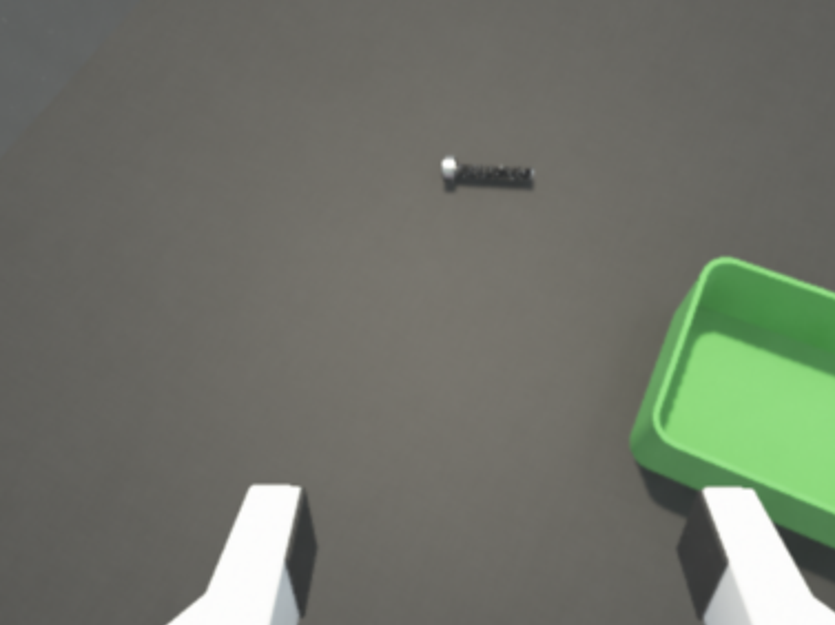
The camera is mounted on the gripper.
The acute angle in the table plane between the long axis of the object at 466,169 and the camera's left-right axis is 7 degrees.
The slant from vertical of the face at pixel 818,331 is 0 degrees.
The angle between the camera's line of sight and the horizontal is 66 degrees.
